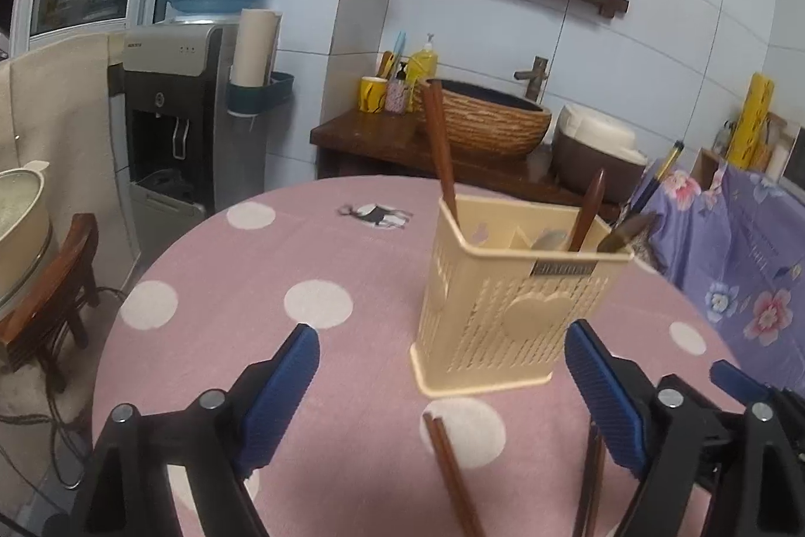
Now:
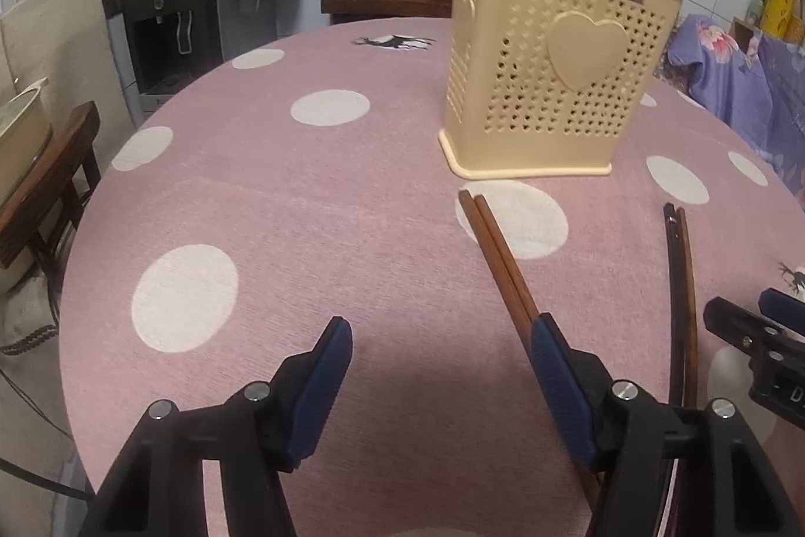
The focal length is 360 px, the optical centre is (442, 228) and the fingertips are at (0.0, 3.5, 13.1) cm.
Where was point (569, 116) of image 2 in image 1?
[516, 355]
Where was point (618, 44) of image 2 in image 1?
[563, 308]
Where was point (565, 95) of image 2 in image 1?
[514, 344]
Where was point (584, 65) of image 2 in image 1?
[531, 326]
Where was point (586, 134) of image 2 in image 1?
[529, 363]
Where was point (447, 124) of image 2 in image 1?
[417, 342]
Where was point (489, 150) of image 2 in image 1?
[449, 379]
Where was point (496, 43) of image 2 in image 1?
[460, 321]
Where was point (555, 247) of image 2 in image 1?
[492, 457]
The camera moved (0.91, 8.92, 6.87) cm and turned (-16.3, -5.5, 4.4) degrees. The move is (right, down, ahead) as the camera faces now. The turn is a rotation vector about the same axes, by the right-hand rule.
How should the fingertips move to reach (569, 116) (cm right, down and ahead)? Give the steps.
Match in image 1: (516, 355)
Lens distortion: too large to triangulate
Depth ≈ 21.3 cm
Right of the camera ≈ 8.2 cm
Down from the camera ≈ -7.2 cm
Offset = (right, down, depth) - fingertips = (8.2, -7.2, 21.3) - (0.0, 3.5, 13.1) = (8.2, -10.7, 8.2) cm
Between the fingers? no
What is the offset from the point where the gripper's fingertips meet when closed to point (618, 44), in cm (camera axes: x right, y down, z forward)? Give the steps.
Match in image 1: (563, 308)
Lens distortion: too large to triangulate
Depth ≈ 17.5 cm
Right of the camera ≈ 10.5 cm
Down from the camera ≈ -11.0 cm
Offset = (right, down, depth) - fingertips = (10.5, -11.0, 17.5) - (0.0, 3.5, 13.1) = (10.5, -14.5, 4.4) cm
Between the fingers? no
